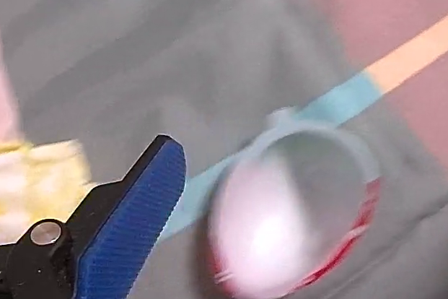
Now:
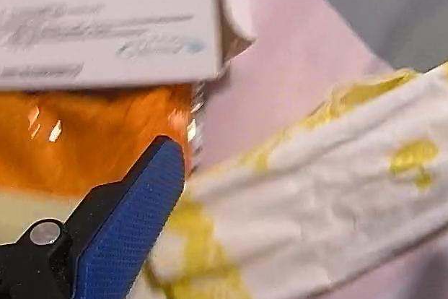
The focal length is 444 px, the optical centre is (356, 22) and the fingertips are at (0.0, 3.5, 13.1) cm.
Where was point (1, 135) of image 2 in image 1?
out of view
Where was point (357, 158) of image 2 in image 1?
out of view
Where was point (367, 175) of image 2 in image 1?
out of view
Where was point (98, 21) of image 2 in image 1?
out of view
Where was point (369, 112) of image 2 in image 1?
out of view
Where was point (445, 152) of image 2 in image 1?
[7, 215]
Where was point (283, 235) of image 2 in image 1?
out of view
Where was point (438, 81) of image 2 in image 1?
[14, 161]
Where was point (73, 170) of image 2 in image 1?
out of view
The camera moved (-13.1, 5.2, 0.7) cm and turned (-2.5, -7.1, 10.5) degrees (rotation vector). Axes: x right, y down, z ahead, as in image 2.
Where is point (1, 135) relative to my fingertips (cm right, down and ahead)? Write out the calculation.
Match in image 1: out of view, so can't triangulate
Depth by eye ≈ 12.0 cm
Right of the camera ≈ -13.0 cm
Down from the camera ≈ 4.1 cm
Offset = (right, down, depth) - fingertips = (-13.0, 4.1, 12.0) - (0.0, 3.5, 13.1) = (-13.0, 0.6, -1.1) cm
Between the fingers? no
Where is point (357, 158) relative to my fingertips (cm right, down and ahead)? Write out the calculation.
Match in image 1: out of view, so can't triangulate
Depth by eye ≈ 12.8 cm
Right of the camera ≈ 0.0 cm
Down from the camera ≈ 4.1 cm
Offset = (right, down, depth) - fingertips = (0.0, 4.1, 12.8) - (0.0, 3.5, 13.1) = (0.0, 0.6, -0.3) cm
Between the fingers? yes
